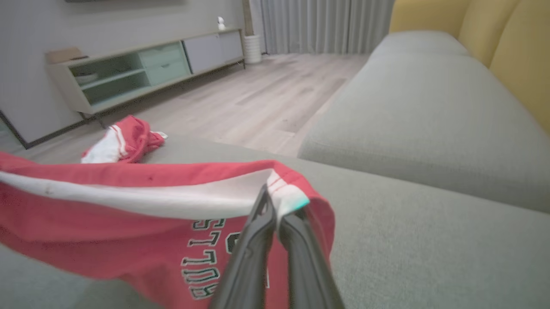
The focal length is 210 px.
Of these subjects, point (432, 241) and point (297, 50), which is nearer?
point (432, 241)

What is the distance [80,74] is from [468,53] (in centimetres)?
261.5

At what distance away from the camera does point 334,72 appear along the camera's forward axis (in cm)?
233.5

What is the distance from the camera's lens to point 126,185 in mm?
150

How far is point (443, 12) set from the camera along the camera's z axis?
181.0 cm

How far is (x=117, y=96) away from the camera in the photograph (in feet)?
5.754

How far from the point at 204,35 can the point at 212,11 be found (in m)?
0.718

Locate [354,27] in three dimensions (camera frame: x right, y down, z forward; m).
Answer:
(1.126, -2.059, 2.963)

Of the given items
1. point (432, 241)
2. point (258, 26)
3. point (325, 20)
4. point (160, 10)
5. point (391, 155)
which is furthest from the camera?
point (258, 26)

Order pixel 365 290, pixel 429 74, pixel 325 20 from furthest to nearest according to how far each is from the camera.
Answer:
pixel 325 20 > pixel 429 74 > pixel 365 290

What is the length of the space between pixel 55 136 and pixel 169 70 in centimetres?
110.7

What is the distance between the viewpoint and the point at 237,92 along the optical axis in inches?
82.03

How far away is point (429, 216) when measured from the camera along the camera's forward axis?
26.0 cm

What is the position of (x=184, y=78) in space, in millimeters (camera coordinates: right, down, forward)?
(-934, -955, 2151)

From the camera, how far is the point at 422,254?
0.217 metres

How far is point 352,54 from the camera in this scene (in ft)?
10.170

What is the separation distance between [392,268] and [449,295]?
0.050 metres

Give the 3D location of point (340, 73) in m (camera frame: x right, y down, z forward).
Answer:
(0.711, -1.070, 2.277)

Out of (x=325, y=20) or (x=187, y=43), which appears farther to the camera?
(x=325, y=20)

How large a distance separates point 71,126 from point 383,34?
12.263ft

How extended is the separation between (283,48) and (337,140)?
12.252 ft

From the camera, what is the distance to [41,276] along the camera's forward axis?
249 millimetres

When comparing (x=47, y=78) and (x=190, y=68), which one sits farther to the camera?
(x=190, y=68)
